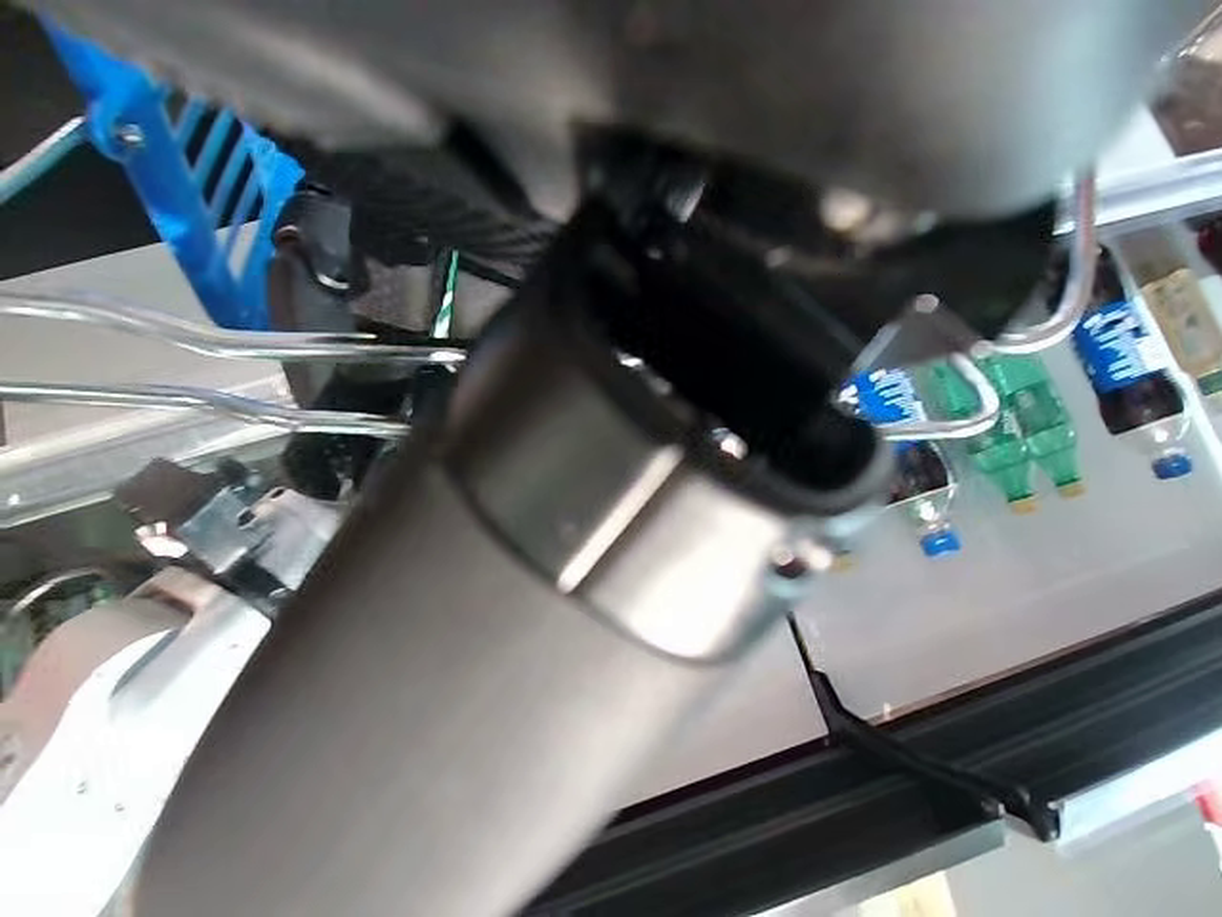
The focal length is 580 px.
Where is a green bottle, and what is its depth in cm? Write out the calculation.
Position in the image: (1024, 386)
Edge pixels: (1020, 432), (1065, 407)
Size in the image = sqrt((1065 - 1020)^2 + (432 - 407)^2) = 51 px
Real size ≈ 6.0 cm
Distance = focal length * real size / size in the image = 580 * 6.0 / 51 = 68.2 cm
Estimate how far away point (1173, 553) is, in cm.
67.9
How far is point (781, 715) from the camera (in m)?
0.637
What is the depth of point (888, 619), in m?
0.665
